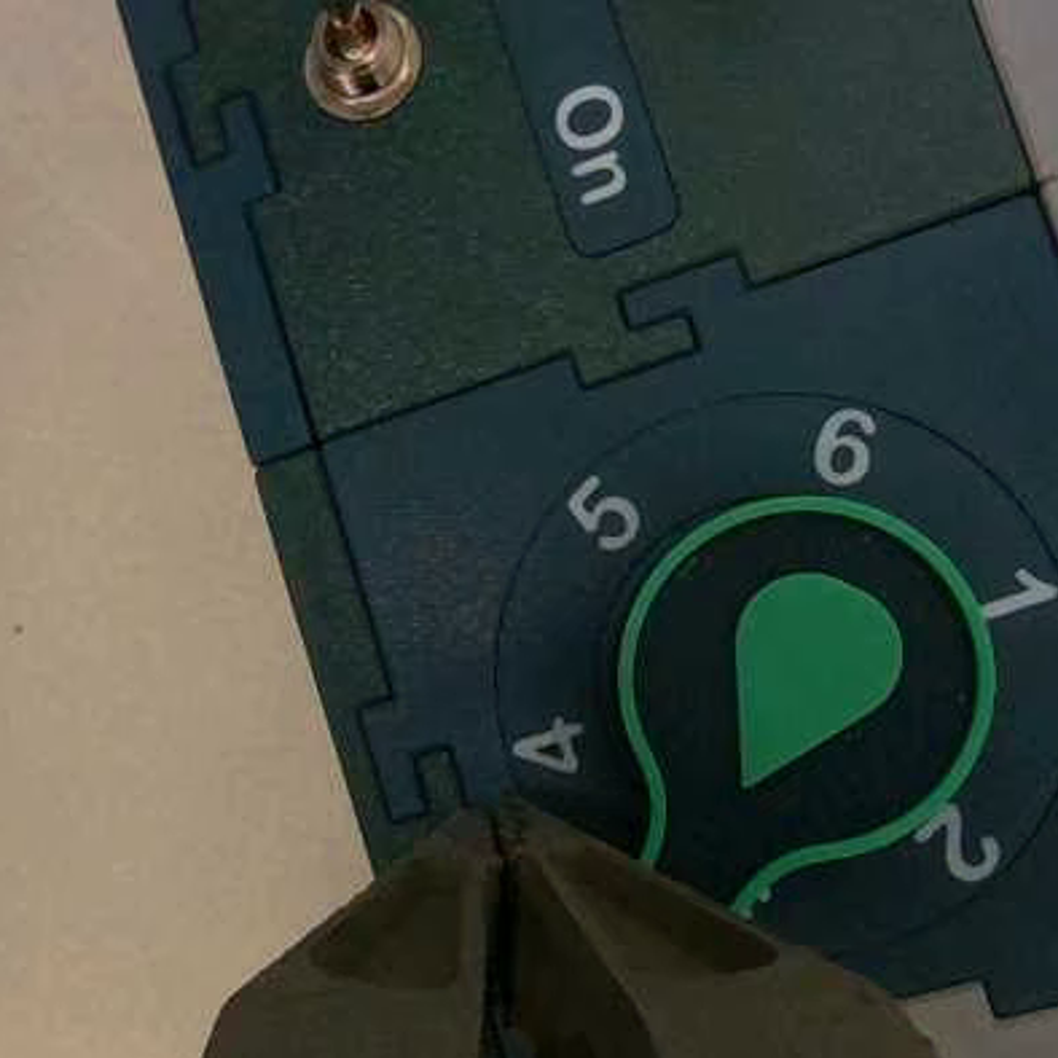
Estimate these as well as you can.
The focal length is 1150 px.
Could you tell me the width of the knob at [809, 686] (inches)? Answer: 1.6in
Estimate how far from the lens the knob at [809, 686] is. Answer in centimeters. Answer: 12.7cm
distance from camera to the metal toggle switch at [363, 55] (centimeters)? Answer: 15.7cm
